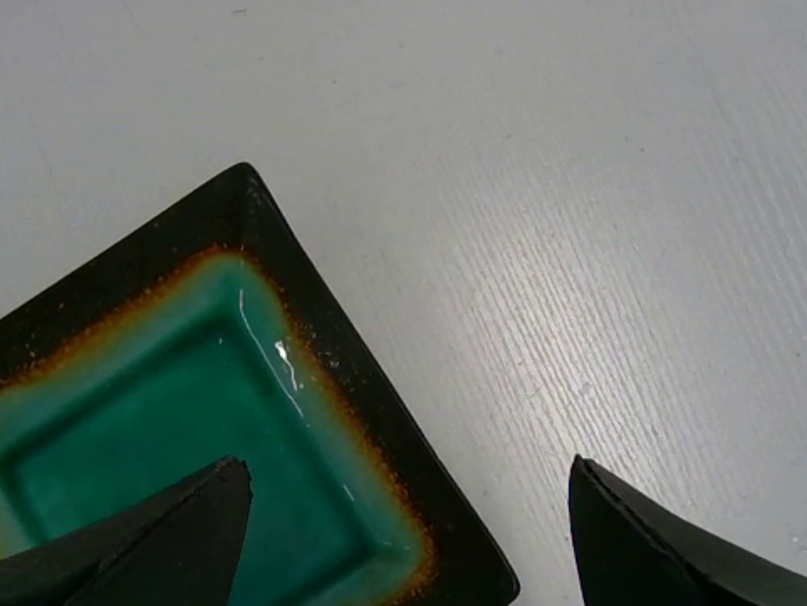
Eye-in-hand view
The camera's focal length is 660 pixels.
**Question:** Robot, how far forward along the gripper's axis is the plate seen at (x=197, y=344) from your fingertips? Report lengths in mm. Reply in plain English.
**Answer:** Approx. 110 mm.

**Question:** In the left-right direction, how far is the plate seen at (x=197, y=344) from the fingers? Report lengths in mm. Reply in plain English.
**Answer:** Looks like 95 mm left.

